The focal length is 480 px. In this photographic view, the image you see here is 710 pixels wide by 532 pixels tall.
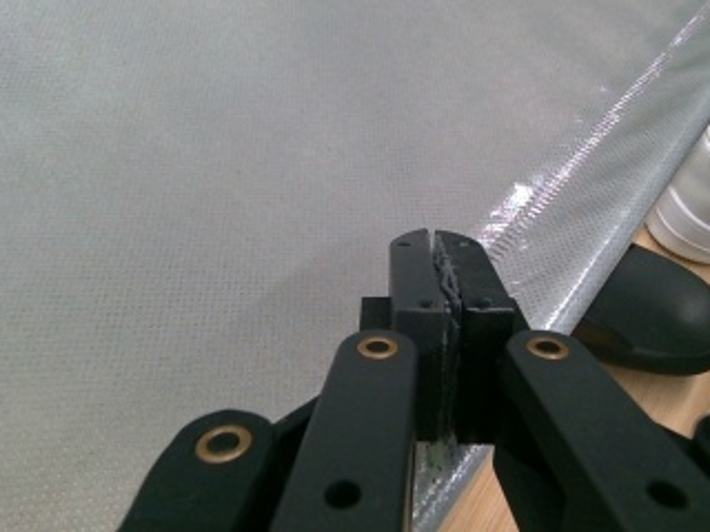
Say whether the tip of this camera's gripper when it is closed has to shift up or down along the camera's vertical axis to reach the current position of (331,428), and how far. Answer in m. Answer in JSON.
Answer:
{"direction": "down", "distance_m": 0.018}

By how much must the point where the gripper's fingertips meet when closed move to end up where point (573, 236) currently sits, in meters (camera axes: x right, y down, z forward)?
(0.039, -0.010, 0.009)

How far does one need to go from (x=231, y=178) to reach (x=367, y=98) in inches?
2.09

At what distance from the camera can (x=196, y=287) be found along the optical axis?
13.2 centimetres

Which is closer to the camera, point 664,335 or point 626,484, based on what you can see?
point 626,484

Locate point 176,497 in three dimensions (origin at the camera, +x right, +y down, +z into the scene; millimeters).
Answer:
(-19, 24, 52)

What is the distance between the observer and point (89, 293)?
0.129 meters

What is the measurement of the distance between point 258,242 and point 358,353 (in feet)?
0.245

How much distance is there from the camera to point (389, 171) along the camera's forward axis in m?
0.152

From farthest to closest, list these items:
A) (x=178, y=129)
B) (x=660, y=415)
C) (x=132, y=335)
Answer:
(x=660, y=415) → (x=178, y=129) → (x=132, y=335)

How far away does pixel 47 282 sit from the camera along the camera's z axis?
12.9cm

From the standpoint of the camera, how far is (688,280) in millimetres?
300

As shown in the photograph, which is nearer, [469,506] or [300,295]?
[300,295]

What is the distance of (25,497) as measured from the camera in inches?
3.67

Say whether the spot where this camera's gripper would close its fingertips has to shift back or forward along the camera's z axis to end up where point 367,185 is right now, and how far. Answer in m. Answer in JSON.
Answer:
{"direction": "forward", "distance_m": 0.039}

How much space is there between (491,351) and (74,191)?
0.124 m

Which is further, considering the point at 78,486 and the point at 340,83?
the point at 340,83

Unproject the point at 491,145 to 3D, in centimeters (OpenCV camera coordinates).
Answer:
(4.5, -3.9, 15.4)

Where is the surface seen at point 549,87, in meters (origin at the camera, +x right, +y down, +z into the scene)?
(0.068, -0.062, 0.164)

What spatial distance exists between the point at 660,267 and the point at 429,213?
0.248m

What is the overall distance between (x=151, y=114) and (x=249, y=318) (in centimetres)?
8.1

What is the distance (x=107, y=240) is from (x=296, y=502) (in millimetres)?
110

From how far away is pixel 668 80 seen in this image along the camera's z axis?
0.158 metres

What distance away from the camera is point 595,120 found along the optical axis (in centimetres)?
15.4

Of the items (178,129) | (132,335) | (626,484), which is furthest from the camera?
(178,129)

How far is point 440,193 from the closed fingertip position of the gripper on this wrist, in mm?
45

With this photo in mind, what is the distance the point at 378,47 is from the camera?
0.170 m
